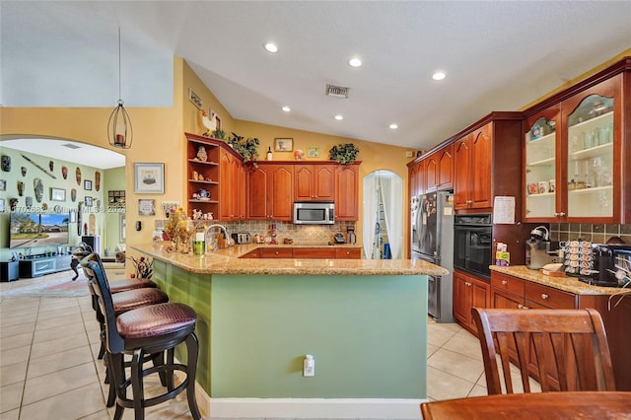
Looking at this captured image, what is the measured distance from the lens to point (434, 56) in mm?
2326

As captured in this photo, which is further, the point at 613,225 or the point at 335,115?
the point at 335,115

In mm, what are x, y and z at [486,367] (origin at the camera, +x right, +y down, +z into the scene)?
(608, 559, 941)

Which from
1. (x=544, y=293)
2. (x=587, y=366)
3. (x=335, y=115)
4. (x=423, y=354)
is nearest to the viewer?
(x=587, y=366)

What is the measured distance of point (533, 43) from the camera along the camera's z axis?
6.57 feet

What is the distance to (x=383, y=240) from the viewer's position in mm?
5633

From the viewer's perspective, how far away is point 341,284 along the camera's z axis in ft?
5.73

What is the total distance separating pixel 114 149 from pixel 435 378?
4.42 m

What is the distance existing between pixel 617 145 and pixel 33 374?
4.91 metres

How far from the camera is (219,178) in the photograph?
145 inches

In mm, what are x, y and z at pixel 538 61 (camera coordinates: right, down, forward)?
(1868, -1241, 2215)

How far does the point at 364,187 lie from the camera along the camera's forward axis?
17.7 ft

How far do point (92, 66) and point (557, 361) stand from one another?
556 cm

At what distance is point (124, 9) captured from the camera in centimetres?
263

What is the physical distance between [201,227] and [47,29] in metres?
2.85

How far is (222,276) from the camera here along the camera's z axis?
5.69 feet

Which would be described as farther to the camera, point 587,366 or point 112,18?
point 112,18

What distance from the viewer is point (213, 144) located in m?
3.60

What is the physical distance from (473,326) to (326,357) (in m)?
2.17

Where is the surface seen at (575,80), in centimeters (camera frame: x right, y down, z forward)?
(235, -117, 239)

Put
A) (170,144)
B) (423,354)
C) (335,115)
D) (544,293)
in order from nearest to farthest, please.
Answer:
(423,354), (544,293), (170,144), (335,115)

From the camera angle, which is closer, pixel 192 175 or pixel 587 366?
pixel 587 366

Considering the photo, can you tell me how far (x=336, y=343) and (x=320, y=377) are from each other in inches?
9.6
